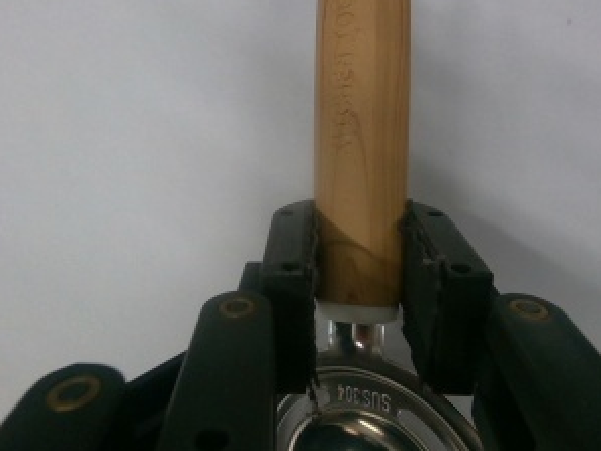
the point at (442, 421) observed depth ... 3.1 in.
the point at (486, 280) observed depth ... 2.8 in.
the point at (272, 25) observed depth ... 6.1 in.
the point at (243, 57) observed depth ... 6.0 in.
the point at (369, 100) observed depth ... 3.7 in.
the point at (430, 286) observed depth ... 3.0 in.
